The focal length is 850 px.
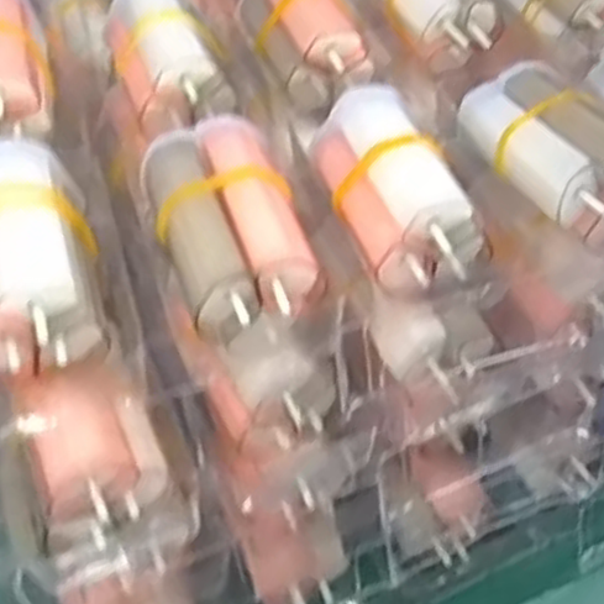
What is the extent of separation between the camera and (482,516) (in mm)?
288

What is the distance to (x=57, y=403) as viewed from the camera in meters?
0.227

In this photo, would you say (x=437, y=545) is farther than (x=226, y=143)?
Yes

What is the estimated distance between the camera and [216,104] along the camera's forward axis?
11.35 inches

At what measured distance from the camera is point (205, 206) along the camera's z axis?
22.9 cm

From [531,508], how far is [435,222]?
116mm

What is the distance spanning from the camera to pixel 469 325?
0.803ft

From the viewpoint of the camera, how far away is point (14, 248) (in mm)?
219

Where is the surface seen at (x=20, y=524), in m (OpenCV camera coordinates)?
(-0.068, 0.054, 0.216)

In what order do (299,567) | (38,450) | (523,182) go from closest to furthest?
(38,450) → (523,182) → (299,567)

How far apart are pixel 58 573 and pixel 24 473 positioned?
1.01 inches

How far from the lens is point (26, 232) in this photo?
22.2cm

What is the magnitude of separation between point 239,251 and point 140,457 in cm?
6.1

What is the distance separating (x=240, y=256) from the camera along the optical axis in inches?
8.51

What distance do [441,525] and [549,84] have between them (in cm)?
15.0

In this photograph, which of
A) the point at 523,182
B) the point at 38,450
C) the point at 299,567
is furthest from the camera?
the point at 299,567

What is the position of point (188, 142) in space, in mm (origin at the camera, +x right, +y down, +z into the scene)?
(-32, -46, 247)

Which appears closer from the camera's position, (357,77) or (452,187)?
(452,187)

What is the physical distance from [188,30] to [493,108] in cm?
10.5

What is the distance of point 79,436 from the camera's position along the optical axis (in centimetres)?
22.7

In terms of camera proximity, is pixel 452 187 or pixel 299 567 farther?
pixel 299 567

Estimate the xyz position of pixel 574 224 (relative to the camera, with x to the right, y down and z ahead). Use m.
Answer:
(0.078, -0.022, 0.237)
